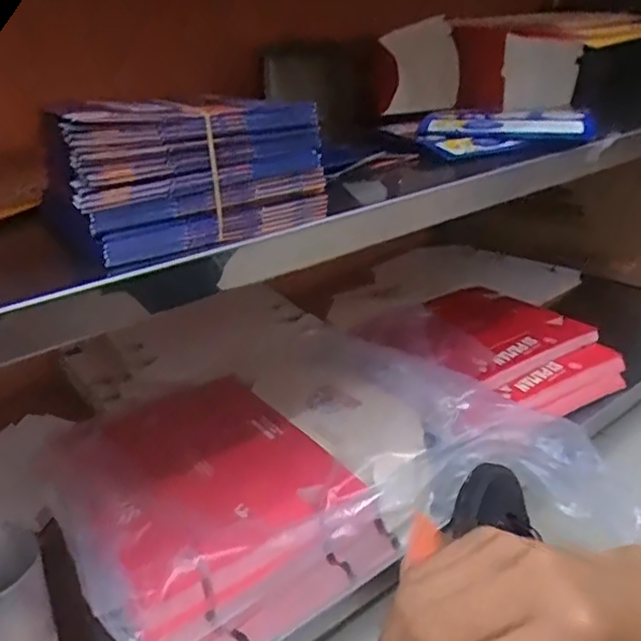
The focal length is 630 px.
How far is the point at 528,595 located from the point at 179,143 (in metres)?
0.313

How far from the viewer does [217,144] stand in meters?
0.408

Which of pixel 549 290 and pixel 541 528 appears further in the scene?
pixel 549 290

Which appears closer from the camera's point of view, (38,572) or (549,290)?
(38,572)

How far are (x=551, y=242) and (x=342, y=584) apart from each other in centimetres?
91.4

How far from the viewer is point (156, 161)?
388mm

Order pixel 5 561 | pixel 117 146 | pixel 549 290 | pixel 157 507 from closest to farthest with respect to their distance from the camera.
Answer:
pixel 117 146 → pixel 5 561 → pixel 157 507 → pixel 549 290

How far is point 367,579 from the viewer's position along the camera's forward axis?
2.005ft

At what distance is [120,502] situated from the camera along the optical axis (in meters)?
0.604

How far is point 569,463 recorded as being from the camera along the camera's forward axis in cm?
66.9

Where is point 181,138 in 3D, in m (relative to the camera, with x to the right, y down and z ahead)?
(-0.086, -0.112, 0.390)

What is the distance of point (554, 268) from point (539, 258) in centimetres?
4.4

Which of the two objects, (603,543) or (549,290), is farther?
(549,290)

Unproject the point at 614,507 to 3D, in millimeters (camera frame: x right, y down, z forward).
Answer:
(311, 197, 670)

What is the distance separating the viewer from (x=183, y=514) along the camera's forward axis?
586 millimetres

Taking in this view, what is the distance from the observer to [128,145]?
380 mm

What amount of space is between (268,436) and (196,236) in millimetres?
329

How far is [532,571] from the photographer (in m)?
0.207

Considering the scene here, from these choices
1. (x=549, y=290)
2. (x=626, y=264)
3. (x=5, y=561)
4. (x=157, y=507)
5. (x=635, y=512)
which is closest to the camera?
(x=5, y=561)

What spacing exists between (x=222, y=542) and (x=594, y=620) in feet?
1.356

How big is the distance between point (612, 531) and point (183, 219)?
55.8 centimetres

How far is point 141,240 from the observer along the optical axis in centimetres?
39.2

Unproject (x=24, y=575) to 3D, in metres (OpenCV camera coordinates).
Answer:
(-0.228, 0.197, 0.489)
